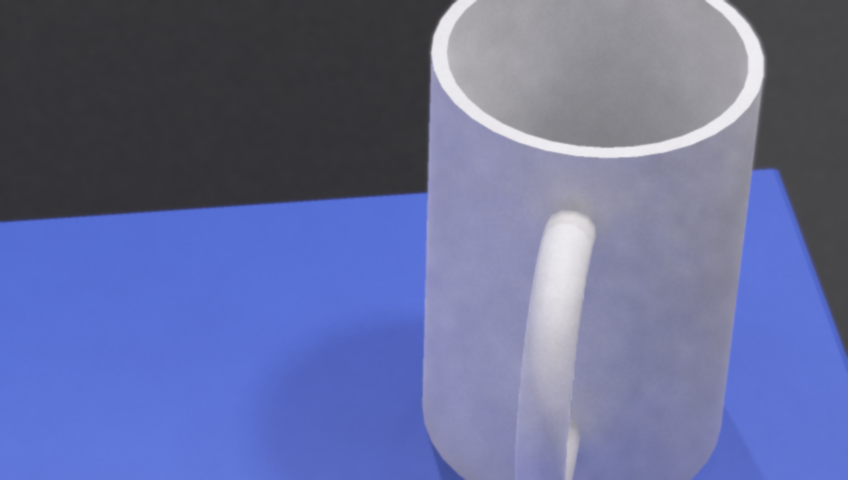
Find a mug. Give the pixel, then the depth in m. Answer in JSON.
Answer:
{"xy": [585, 234], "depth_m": 0.535}

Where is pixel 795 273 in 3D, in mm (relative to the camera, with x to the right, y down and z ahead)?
(88, 8, 657)

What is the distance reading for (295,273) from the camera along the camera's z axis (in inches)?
25.72

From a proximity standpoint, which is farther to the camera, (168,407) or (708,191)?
(168,407)

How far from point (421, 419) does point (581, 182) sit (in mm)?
100

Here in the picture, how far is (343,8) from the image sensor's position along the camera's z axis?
2.894ft

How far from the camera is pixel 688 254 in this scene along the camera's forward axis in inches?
21.85

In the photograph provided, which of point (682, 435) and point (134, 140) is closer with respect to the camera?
point (682, 435)

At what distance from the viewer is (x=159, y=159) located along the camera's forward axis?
0.91 m

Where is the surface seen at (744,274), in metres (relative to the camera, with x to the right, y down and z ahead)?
(0.076, 0.008, 0.656)

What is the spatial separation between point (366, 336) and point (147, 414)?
5.5cm

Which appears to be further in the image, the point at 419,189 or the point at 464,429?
the point at 419,189

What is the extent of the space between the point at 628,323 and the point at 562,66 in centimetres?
6.6

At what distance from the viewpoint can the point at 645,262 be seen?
0.55 meters

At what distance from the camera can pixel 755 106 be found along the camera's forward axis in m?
0.55

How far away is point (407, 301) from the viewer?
0.65m

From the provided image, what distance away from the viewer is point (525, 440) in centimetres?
53.3

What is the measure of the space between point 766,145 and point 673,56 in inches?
51.50
